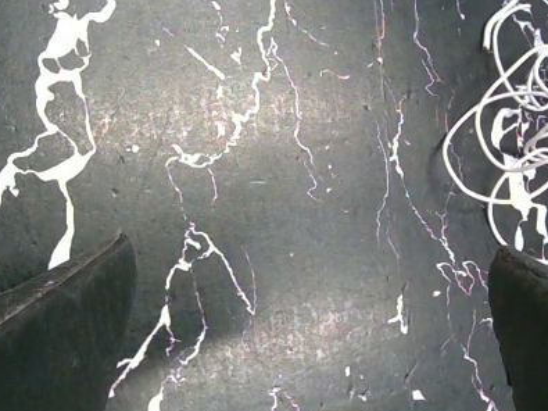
the spot at pixel (292, 401) z-depth: 23.3 cm.
depth at the spot at pixel (321, 18): 23.9 cm.
lens-to-spot at pixel (397, 303) distance: 24.7 cm.
the spot at pixel (423, 42) distance from lens: 25.3 cm.
point-to-point distance the spot at pixel (292, 401)–the spot at pixel (390, 272): 6.4 cm.
camera depth of the spot at pixel (153, 6): 21.9 cm.
depth of the spot at pixel (390, 272): 24.7 cm.
